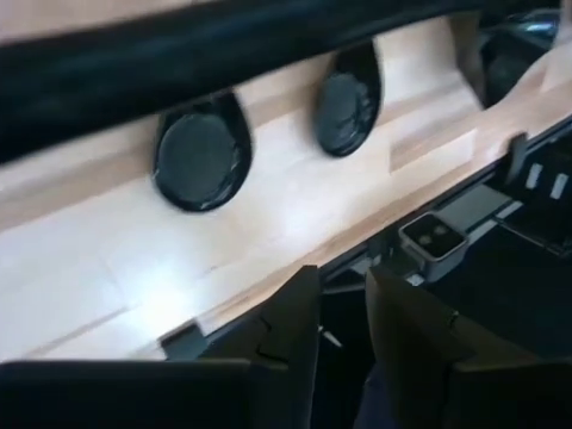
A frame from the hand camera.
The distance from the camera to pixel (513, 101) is 34.5 centimetres.
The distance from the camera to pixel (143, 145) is 17.7 centimetres.
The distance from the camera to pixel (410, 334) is 7.1 centimetres.
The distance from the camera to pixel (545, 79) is 36.0 centimetres.
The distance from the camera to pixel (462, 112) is 30.7 centimetres.
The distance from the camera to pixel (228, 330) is 26.8 centimetres.
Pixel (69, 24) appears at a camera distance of 14.2 centimetres.
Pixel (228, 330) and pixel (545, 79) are 37.3 centimetres apart.
